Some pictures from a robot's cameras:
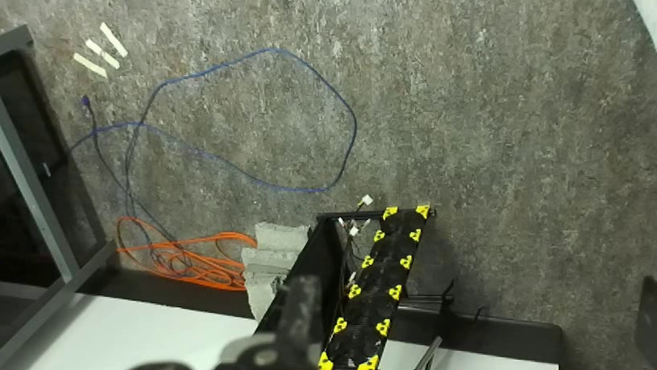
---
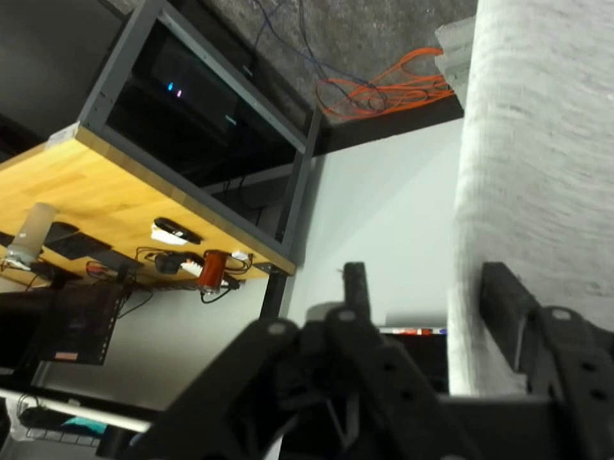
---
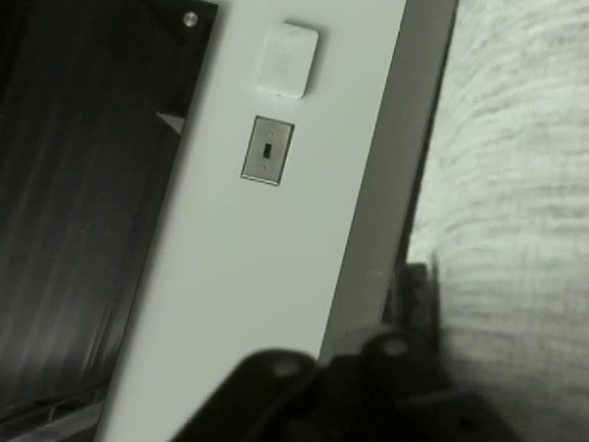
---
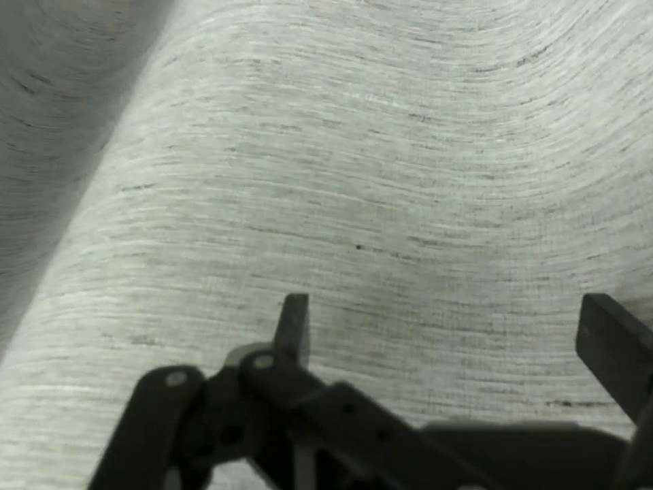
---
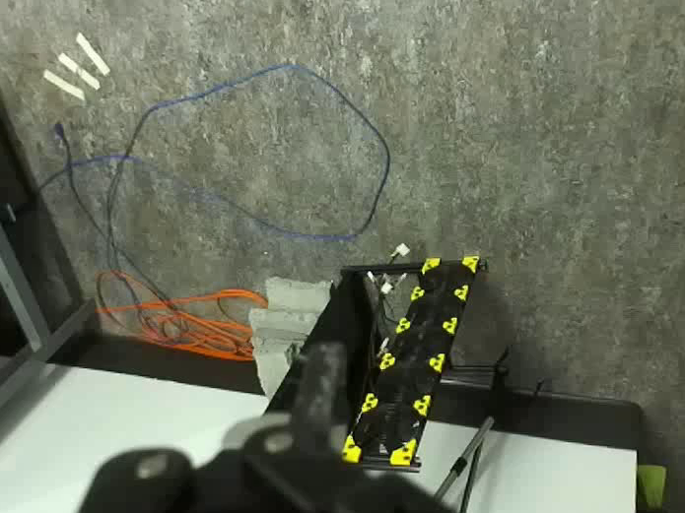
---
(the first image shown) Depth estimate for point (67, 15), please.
6.3 feet
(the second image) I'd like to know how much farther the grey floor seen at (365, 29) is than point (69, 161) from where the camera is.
1.2 feet
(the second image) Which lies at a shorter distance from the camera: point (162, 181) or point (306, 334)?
point (306, 334)
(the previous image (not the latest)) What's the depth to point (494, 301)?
0.6 feet
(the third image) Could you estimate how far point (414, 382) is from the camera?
0.4 feet
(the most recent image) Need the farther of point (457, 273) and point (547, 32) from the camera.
point (457, 273)
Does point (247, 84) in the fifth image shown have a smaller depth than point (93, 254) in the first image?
yes
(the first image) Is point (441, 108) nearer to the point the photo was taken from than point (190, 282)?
yes
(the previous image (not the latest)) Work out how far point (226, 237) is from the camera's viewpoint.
0.6 feet
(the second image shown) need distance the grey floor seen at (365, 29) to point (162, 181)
3.1 feet
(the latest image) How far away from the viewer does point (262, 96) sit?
5.8 feet
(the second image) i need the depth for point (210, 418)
0.3 feet
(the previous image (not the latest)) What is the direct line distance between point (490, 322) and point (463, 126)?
0.3 feet
